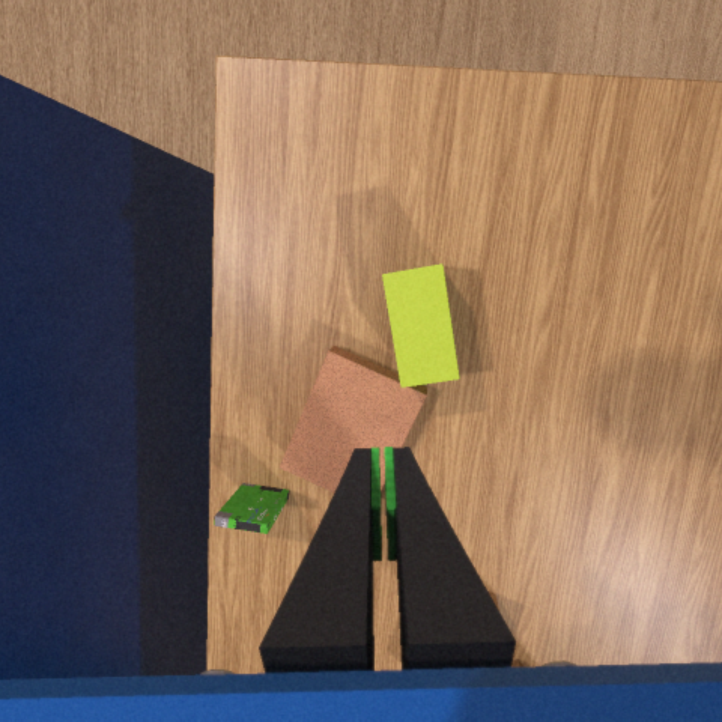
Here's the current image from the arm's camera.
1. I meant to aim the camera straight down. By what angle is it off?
13°.
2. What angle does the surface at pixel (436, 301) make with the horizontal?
0°.
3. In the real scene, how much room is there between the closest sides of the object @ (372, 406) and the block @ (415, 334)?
7 mm.
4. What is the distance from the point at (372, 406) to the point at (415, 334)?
92 mm.
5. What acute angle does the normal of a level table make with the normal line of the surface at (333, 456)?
0°.
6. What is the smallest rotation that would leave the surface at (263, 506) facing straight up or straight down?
90°.
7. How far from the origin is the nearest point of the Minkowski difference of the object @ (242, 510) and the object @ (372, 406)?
33 mm.
